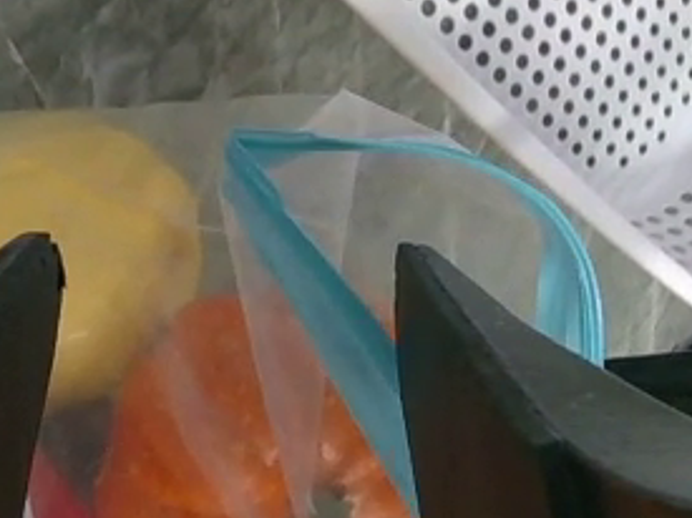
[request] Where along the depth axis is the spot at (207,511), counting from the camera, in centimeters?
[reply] About 20.4 cm.
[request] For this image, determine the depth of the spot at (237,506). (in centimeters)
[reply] The spot at (237,506) sits about 20.5 cm away.
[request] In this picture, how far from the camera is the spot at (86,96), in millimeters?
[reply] Its depth is about 320 mm.
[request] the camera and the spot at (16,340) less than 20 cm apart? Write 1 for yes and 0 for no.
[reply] 1
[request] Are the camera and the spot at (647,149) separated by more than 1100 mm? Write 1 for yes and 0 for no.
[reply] 0
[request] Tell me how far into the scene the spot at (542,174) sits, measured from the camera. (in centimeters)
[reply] 32.0 cm, roughly.
